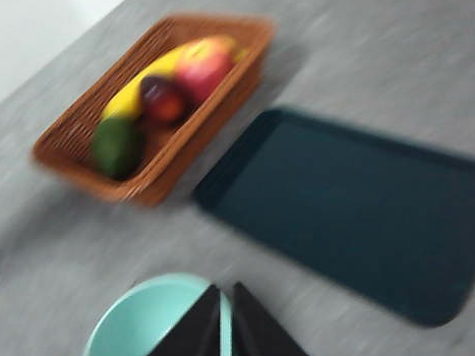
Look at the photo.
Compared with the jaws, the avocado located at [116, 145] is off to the left.
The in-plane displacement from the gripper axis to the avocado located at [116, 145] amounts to 0.119 meters left and 0.068 meters down.
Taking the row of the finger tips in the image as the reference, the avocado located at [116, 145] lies above it.
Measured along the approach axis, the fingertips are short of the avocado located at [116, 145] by 0.389 meters.
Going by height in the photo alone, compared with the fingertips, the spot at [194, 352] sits lower.
